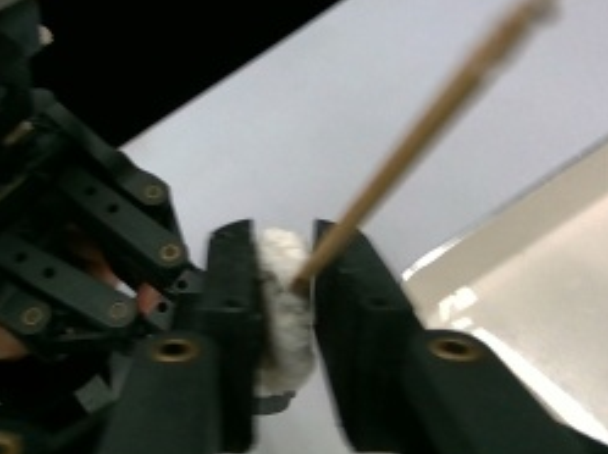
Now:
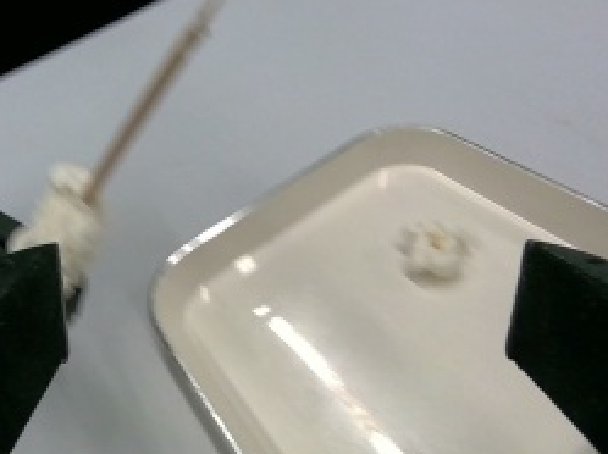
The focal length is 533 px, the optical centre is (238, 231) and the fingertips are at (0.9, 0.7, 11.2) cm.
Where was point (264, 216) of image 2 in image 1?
[499, 232]
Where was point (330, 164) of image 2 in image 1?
[598, 158]
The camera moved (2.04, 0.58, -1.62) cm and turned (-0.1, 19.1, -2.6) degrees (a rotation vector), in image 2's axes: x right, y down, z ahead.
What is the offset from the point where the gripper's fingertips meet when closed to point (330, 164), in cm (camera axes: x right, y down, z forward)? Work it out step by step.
Match in image 1: (598, 158)
Lens distortion: small
Corrected for the turn = (598, 158) rotated by (0.1, -19.1, 2.6) degrees = (383, 178)
Shift in x = 383 - 330 = 53 px
Pixels from centre = 383 - 238 = 145 px
Depth = (focal length × move right - pixels from centre × move ahead) / shift = (533 × 2.04 - 145 × (-1.62)) / 53 = (1087.32 - (-234.9)) / 53 = 1322.22 / 53 = 24.9 cm
Right of the camera = (x - centre x) × depth / focal length = (330 - 238) × 24.9 / 533 = 4.3 cm
Down from the camera = (y - centre y) × depth / focal length = (164 - 231) × 24.9 / 533 = -3.1 cm
From the fingertips = (right, down, depth) - fingertips = (4.3, -3.1, 24.9) - (0.9, 0.7, 11.2) = (3.4, -3.8, 13.7) cm
Would closing now pinch that exact spot? no
